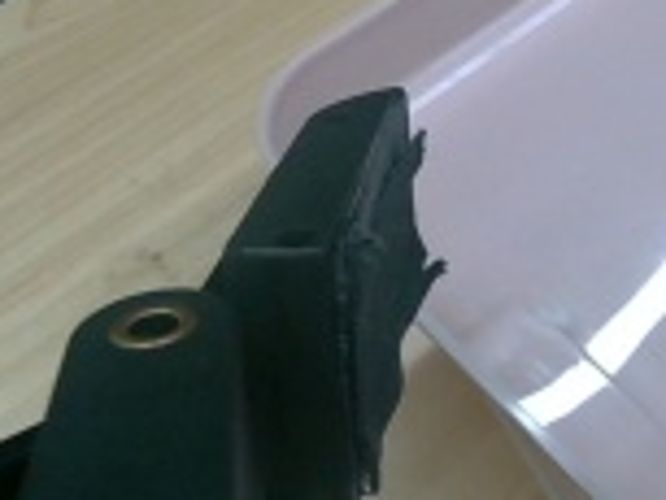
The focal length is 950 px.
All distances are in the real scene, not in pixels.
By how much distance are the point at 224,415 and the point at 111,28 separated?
320 millimetres

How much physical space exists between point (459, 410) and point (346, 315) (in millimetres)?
208

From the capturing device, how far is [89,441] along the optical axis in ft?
0.222

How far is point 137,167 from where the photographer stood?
33.6 centimetres

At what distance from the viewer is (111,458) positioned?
0.216ft

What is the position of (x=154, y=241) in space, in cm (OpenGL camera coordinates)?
(-5.5, 0.3, -32.2)

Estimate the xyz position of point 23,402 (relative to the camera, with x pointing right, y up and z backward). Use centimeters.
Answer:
(-8.7, -4.4, -30.4)

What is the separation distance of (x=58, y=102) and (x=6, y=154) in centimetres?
2.5

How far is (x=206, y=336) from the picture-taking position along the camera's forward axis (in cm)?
7.6

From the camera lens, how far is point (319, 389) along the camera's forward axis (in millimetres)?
83

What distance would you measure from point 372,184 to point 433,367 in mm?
202

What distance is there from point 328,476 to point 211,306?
0.062 ft

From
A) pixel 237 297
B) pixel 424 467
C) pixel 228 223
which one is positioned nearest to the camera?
pixel 237 297

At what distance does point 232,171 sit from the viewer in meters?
0.330

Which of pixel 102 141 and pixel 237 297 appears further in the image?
pixel 102 141

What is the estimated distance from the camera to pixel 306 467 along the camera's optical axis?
86 mm

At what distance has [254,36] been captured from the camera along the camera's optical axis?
1.165 feet

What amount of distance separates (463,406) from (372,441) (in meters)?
0.200

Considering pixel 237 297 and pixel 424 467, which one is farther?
pixel 424 467

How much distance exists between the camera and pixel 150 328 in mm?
79

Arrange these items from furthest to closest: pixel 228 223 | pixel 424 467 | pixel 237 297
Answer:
pixel 228 223 → pixel 424 467 → pixel 237 297

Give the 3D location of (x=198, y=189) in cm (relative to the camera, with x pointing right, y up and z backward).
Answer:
(-4.3, 2.1, -32.9)
